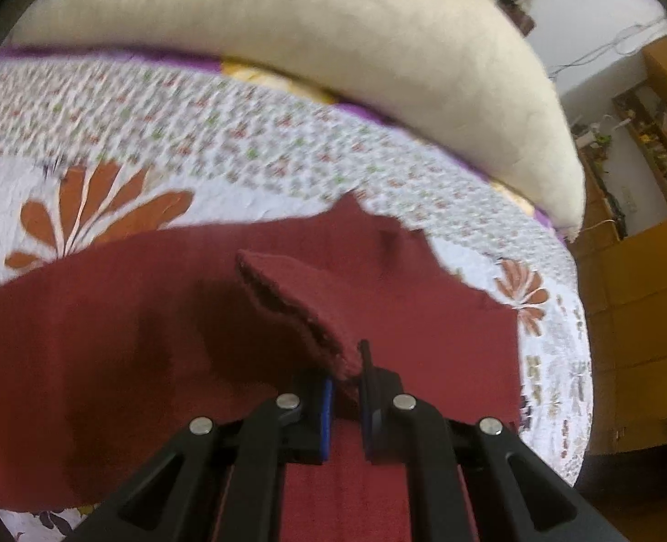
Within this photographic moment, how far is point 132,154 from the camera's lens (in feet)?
0.602

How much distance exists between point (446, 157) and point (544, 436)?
0.549 meters

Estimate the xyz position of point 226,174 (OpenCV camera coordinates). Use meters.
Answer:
(-0.095, -0.087, 0.228)

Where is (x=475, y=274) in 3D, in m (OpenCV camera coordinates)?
(0.210, 0.004, 0.379)

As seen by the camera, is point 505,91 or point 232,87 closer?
point 232,87

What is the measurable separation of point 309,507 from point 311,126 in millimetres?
369

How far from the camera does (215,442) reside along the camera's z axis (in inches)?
2.39

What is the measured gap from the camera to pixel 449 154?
44.7cm

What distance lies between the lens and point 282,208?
24.7 cm

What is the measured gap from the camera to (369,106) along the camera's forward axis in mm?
357

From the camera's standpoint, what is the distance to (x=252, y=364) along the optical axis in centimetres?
17.0

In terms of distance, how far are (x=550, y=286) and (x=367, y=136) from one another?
1.669 ft

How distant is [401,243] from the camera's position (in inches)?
11.82

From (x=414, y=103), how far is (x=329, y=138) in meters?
0.149

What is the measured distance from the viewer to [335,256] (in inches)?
9.79

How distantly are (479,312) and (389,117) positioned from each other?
31.6cm

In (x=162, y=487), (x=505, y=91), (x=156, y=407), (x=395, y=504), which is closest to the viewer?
(x=162, y=487)

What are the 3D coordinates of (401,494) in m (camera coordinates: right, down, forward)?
(0.060, 0.204, 0.191)

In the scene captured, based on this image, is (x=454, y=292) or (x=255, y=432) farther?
(x=454, y=292)

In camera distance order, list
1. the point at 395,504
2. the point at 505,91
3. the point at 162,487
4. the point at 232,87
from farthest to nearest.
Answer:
the point at 505,91 > the point at 232,87 > the point at 395,504 > the point at 162,487

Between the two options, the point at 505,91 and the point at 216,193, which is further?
the point at 505,91

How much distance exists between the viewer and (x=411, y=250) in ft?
1.004

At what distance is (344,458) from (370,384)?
13.2 centimetres
